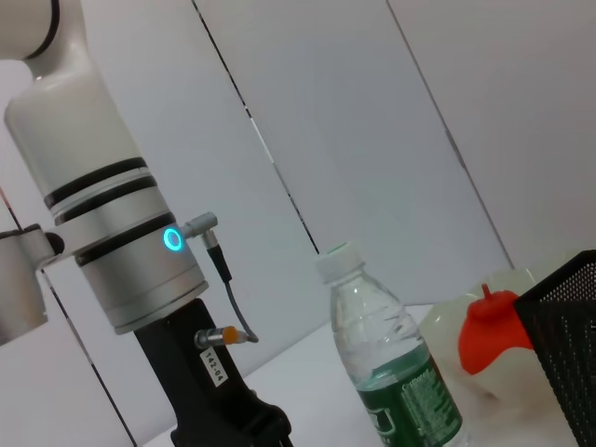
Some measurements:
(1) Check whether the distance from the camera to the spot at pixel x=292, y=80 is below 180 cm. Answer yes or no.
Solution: yes
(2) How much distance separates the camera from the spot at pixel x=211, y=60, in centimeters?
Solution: 96.0 cm
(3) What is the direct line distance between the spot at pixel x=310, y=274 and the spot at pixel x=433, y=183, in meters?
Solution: 0.353 m
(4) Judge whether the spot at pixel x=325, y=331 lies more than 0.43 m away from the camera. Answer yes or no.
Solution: yes
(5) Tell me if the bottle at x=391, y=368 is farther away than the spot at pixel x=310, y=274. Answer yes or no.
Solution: no
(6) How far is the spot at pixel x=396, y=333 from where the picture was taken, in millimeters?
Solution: 383 mm
